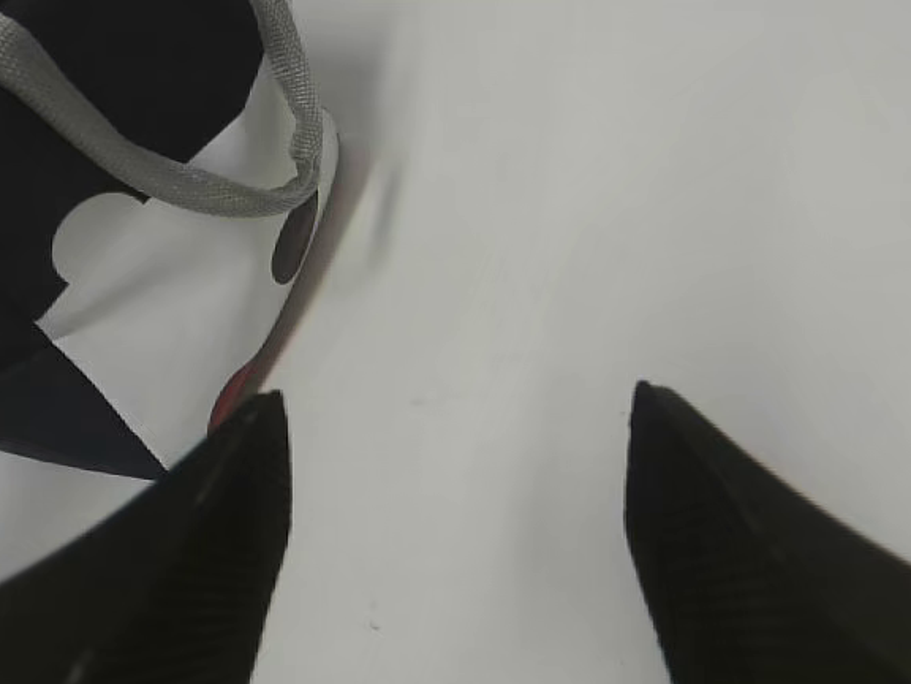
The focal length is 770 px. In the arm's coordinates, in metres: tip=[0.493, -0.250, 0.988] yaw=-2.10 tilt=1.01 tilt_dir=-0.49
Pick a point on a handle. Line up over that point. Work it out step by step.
Handle: at (193, 192)
Where the gripper would land: (479, 656)
Offset right in the picture ≈ -0.107 m
Offset up in the picture ≈ 0.153 m
Picture right, in the arm's axes = (cos(yaw), sin(yaw)) = (cos(-2.10), sin(-2.10)) = (-0.505, -0.863)
Picture up, in the arm's axes = (-sin(yaw), cos(yaw)) = (0.863, -0.505)
Move = offset right · picture right + offset up · picture up = -0.107 · (-0.505, -0.863) + 0.153 · (0.863, -0.505) = (0.186, 0.015) m
Goal = tip + move = (0.493, -0.250) + (0.186, 0.015) = (0.679, -0.235) m
Length of the move = √(0.186² + 0.015²) = 0.187 m
Lined up to begin with (within 0.02 m)? 0.187 ≥ 0.02, so no
